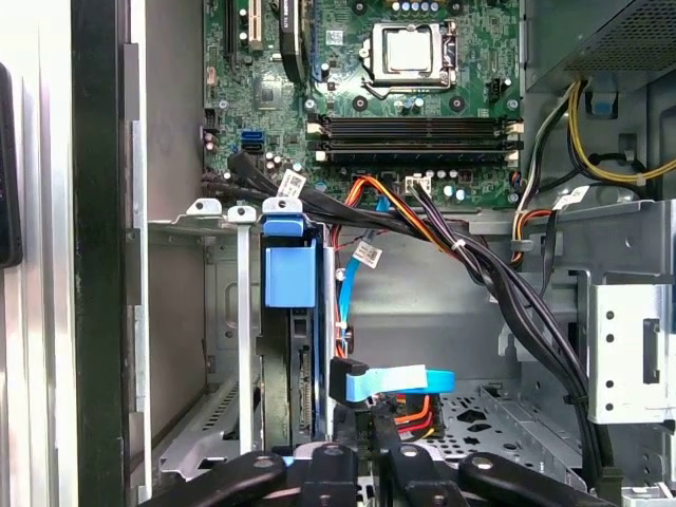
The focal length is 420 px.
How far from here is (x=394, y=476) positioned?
0.328ft

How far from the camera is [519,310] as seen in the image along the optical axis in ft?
0.742

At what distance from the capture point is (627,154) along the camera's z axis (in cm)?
33.1

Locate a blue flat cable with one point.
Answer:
(393, 383)

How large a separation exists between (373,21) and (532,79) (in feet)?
0.430

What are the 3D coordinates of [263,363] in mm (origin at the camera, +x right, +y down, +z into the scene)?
(-33, 47, 188)

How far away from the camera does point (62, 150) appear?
0.339m

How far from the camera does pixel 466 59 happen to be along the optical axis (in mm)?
322

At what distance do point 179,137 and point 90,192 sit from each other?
0.115 meters

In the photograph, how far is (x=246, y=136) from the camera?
0.315 meters

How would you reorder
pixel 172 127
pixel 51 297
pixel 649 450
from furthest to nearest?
pixel 51 297
pixel 172 127
pixel 649 450

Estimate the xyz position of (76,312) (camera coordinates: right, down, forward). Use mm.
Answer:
(-105, 22, 165)

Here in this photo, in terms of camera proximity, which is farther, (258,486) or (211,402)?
(211,402)

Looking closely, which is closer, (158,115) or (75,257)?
(75,257)

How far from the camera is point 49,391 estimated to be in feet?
1.123

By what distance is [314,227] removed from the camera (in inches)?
7.52

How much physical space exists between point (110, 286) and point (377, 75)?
0.246 metres

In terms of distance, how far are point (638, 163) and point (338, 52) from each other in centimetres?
25.4
